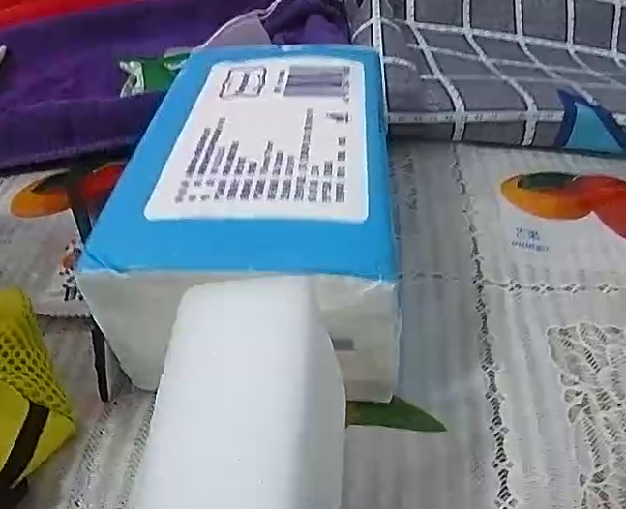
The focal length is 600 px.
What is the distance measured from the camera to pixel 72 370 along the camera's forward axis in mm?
202

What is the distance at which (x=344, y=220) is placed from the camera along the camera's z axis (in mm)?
165

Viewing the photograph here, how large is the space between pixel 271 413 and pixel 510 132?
0.24 m

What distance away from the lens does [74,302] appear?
227 mm

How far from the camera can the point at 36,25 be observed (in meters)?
0.46

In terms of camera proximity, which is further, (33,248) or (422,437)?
(33,248)

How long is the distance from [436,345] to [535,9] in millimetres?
305

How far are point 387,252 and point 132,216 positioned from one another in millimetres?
75

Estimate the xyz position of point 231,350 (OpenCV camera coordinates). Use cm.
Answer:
(-1.6, 1.9, 11.9)

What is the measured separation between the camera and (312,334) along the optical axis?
0.12m

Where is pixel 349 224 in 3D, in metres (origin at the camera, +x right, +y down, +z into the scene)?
(0.010, -0.009, 0.164)

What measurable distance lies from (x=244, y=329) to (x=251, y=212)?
54 millimetres

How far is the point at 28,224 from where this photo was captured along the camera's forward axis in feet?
0.91

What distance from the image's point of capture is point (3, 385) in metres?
0.16

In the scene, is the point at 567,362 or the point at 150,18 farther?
the point at 150,18

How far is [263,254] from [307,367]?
0.05m

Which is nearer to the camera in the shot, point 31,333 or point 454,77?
point 31,333

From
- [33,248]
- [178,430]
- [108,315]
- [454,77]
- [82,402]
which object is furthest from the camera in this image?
[454,77]

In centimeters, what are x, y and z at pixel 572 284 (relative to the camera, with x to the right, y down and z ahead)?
(10.5, 0.8, 22.7)

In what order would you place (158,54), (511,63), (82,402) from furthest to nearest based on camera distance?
(158,54) → (511,63) → (82,402)

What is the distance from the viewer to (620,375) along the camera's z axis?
0.19 m

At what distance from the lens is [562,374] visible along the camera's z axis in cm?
19.2

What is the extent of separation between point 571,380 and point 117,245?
0.15 meters
